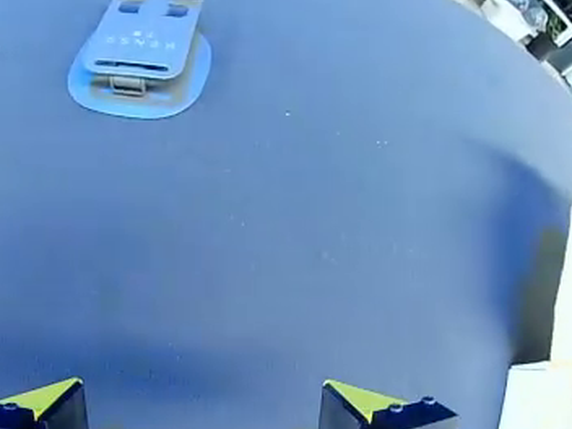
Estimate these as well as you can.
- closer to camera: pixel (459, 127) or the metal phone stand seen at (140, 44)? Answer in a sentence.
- Looking at pixel (459, 127) and the metal phone stand seen at (140, 44), the camera sits closer to the metal phone stand seen at (140, 44).
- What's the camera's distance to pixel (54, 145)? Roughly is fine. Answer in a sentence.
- From where the picture was taken, pixel (54, 145) is about 15 centimeters away.
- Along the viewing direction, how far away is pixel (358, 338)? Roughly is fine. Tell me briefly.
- Along the camera's viewing axis, pixel (358, 338) is 17 centimeters out.
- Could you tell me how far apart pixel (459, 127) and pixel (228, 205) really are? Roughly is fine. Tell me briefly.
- The distance from pixel (459, 127) to pixel (228, 205) is 21 centimeters.
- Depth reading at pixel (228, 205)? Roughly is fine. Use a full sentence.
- The distance from the camera to pixel (228, 205) comes out to 17 centimeters.
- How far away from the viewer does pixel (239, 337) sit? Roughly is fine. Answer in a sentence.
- Relative to the camera, pixel (239, 337) sits at a depth of 15 centimeters.
